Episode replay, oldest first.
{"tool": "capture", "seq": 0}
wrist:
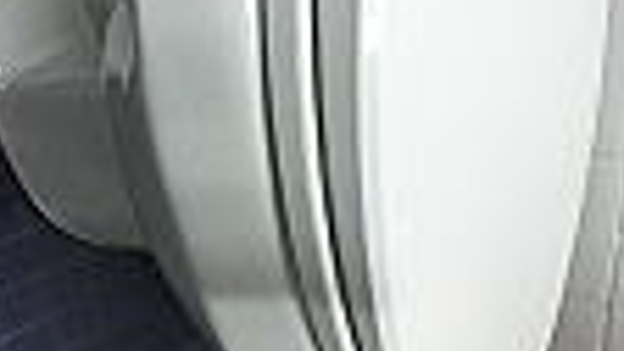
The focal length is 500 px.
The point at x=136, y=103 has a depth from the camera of 205 mm.
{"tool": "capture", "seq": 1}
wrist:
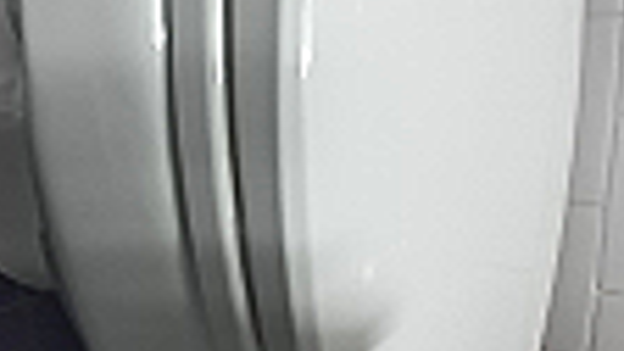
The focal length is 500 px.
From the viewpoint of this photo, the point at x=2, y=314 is 512 mm away.
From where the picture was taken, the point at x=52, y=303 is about 553 mm away.
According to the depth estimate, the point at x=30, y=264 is 470 mm from the camera.
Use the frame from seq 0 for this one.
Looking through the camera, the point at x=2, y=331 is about 519 mm away.
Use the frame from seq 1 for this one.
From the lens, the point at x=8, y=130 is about 395 mm away.
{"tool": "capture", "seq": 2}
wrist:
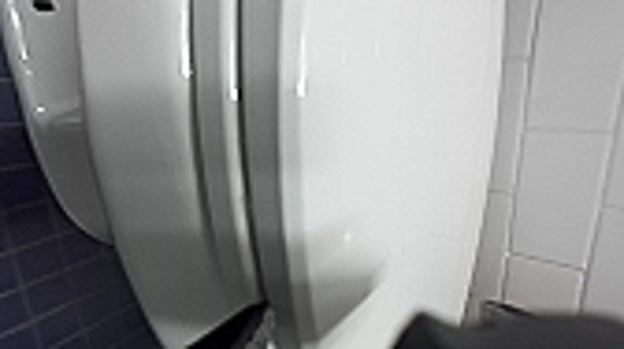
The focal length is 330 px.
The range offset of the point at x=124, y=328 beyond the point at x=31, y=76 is 150 mm.
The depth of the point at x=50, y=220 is 447 mm.
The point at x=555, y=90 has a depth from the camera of 398 mm.
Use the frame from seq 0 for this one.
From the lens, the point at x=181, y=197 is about 203 mm away.
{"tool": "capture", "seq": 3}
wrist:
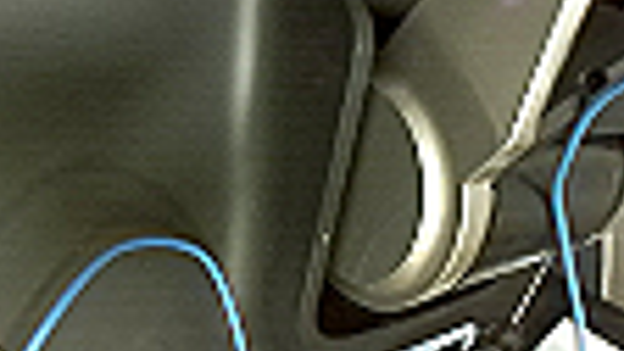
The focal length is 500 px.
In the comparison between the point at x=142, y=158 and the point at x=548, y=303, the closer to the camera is the point at x=142, y=158.
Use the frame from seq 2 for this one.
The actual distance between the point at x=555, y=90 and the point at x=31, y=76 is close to 626 mm.
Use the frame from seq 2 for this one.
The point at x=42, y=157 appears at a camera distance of 414 mm.
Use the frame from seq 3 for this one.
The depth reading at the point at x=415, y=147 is 217 mm.
